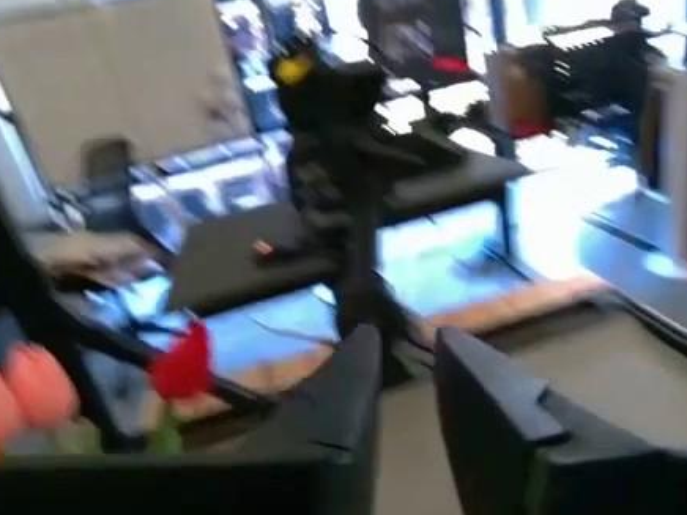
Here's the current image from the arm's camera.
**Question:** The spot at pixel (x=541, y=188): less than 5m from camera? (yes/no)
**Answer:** Yes

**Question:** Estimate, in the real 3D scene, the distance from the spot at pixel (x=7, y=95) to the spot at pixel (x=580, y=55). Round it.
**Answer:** Approx. 2.8m

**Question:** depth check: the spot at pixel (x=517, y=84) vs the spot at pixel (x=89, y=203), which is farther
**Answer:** The spot at pixel (x=89, y=203)

